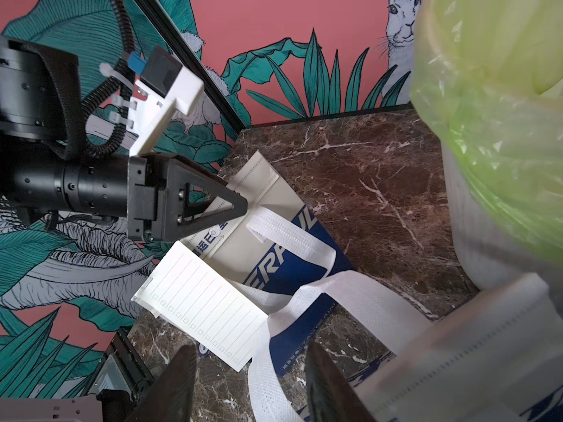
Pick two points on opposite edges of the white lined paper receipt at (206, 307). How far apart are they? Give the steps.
True span ≈ 6.9 cm
Endpoints: (186, 333), (227, 281)
Span in pixels = √((227 - 186)² + (333 - 281)²) = 66 px
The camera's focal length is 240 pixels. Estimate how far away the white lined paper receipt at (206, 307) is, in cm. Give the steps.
Distance = focal length · true span / span in pixels = 240 · 6.9 / 66 = 25.1 cm
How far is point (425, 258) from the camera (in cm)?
34.9
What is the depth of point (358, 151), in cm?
50.7
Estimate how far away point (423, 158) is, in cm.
42.0
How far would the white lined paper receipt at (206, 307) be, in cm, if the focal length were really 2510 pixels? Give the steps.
Distance = focal length · true span / span in pixels = 2510 · 6.9 / 66 = 262.4 cm
